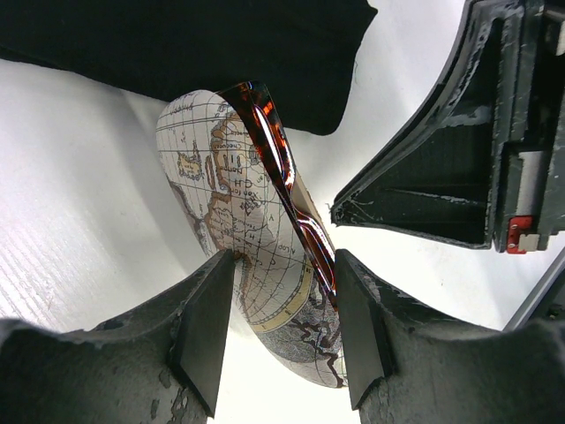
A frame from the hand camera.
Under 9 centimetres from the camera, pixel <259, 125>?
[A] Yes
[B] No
[B] No
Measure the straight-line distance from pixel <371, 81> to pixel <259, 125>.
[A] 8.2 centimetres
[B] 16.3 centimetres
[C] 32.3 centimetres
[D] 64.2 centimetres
[B] 16.3 centimetres
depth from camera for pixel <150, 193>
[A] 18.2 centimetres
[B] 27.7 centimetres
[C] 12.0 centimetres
[A] 18.2 centimetres
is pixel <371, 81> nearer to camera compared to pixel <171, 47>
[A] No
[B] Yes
[A] No
